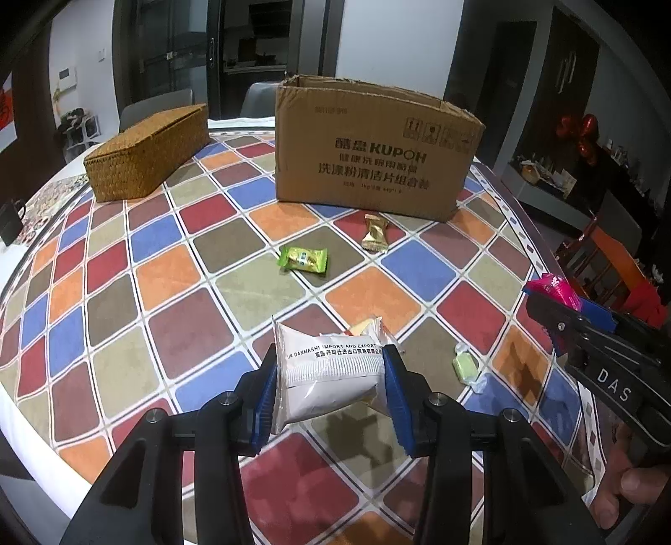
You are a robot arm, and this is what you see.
Query: Where along the depth axis is the surface at [193, 223], counting from the camera? Round it. Answer in a sentence.
Result: The z-distance from the camera to the surface at [193, 223] is 0.28 metres.
Query: what is distance between the surface at [305, 166] and the surface at [345, 397]
Round it. Answer in a sentence.
Result: Measured in 3D, the distance from the surface at [305, 166] to the surface at [345, 397] is 0.26 metres.
Query: I'd like to know which is nearer the camera: the surface at [345, 397] or the surface at [446, 426]. Answer in a sentence.
Result: Of the surface at [345, 397] and the surface at [446, 426], the camera is closer to the surface at [446, 426].
Query: Is the camera closer to the surface at [258, 351] than to the surface at [171, 141]? Yes or no?
Result: Yes
